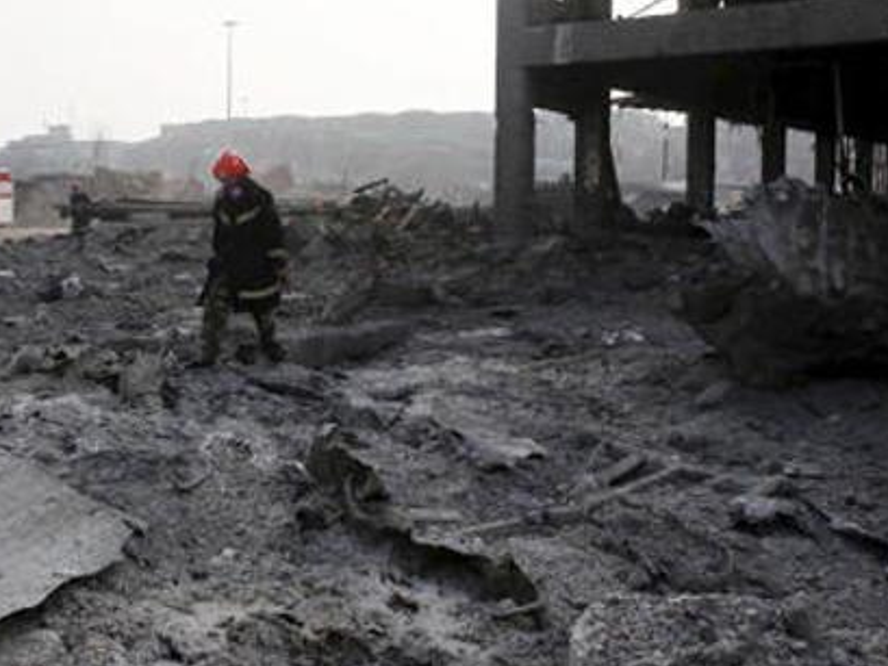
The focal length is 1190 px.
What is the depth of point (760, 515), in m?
5.113
